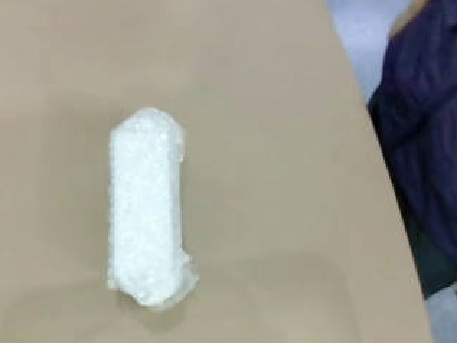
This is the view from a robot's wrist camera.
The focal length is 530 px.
To pick up the bubble wrap, how wide is it across (cm)? 5.8 cm
